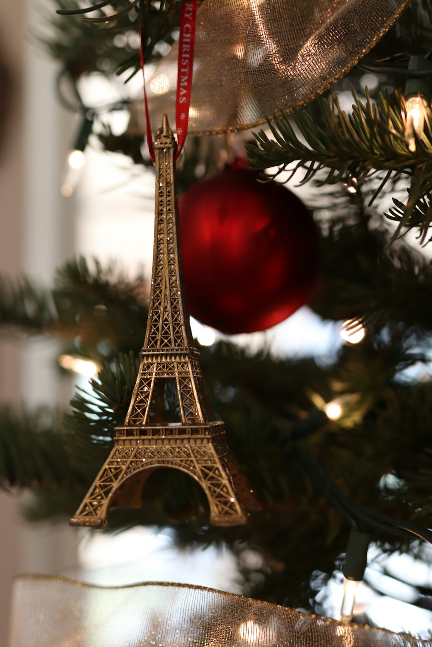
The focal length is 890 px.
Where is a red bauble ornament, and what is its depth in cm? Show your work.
Position in the image: (246, 252)
Edges: (232, 169), (259, 329)
Apparent size = √((259 − 232)² + (329 − 169)²) = 162 px
Actual size ≈ 6.5 cm
Distance = focal length × actual size ÷ apparent size = 890 × 6.5 ÷ 162 = 35.7 cm
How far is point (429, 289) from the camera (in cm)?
39.0
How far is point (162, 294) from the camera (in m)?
0.340
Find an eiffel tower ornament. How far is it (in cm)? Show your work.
Position in the image: (147, 397)
Edges: (164, 115), (212, 522)
Apparent size = √((212 − 164)² + (522 − 115)²) = 410 px
Actual size ≈ 14.6 cm
Distance = focal length × actual size ÷ apparent size = 890 × 14.6 ÷ 410 = 31.7 cm
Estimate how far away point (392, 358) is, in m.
0.425
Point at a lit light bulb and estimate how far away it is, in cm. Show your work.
Position in the image: (77, 156)
Edges: (65, 196), (91, 112)
Apparent size = √((91 − 65)² + (196 − 112)²) = 88 px
Actual size ≈ 4.3 cm
Distance = focal length × actual size ÷ apparent size = 890 × 4.3 ÷ 88 = 43.5 cm
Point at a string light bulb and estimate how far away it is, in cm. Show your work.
Position in the image: (354, 570)
Edges: (345, 621), (360, 530)
Apparent size = √((360 − 345)² + (621 − 530)²) = 92 px
Actual size ≈ 3.2 cm
Distance = focal length × actual size ÷ apparent size = 890 × 3.2 ÷ 92 = 31.0 cm
